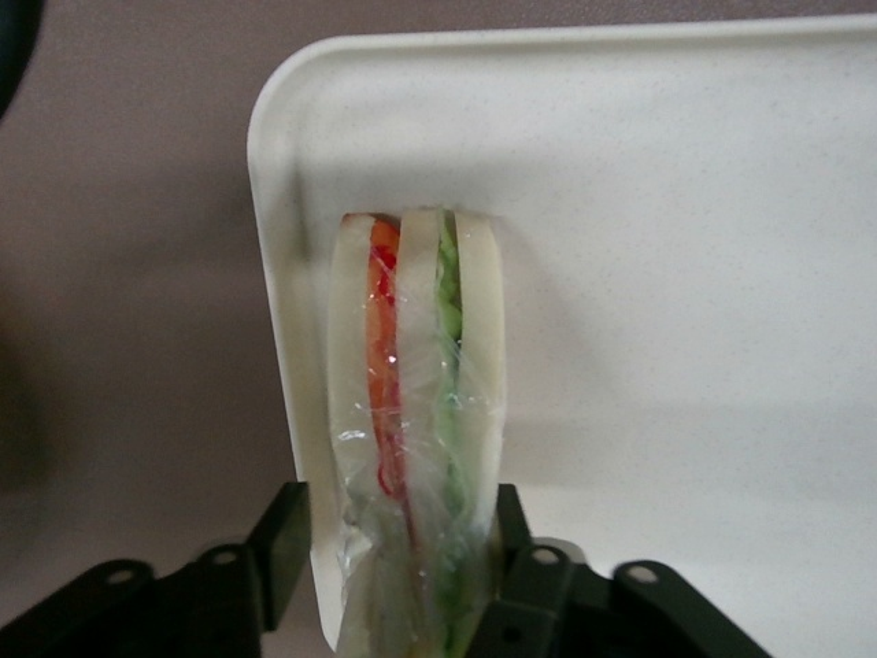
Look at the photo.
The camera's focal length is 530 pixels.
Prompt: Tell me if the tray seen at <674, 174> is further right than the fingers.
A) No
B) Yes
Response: B)

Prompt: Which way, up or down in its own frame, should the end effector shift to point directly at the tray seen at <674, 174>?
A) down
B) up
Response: B)

